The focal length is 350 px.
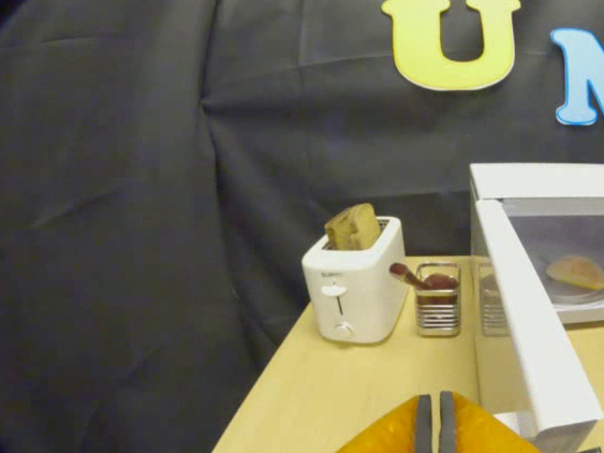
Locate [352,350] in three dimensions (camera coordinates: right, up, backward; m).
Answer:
(0.071, -0.229, -0.526)

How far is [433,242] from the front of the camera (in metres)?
0.787

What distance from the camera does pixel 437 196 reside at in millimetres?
757

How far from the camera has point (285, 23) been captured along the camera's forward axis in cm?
75.9

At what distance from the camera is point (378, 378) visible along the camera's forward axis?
1.470 ft

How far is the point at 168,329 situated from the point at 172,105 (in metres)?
0.566

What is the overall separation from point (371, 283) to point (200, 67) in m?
0.759

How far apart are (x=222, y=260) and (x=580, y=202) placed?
0.818 metres

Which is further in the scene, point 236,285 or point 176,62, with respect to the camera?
point 236,285

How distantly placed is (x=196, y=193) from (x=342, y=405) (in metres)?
0.637

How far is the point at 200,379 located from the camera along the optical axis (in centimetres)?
78.5

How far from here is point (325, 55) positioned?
0.749 m

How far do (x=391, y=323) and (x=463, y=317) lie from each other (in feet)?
0.436

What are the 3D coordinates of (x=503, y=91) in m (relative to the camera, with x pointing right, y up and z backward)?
(0.440, 0.378, -0.648)

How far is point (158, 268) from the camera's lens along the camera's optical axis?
0.726 meters

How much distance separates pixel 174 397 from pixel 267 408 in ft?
1.372

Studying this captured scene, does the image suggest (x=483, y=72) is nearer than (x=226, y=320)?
Yes

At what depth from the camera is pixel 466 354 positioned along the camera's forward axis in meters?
0.444

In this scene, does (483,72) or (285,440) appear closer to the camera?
(285,440)

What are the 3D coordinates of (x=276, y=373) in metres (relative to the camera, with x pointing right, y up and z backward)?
(-0.058, -0.258, -0.507)

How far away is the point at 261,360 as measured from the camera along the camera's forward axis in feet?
3.370
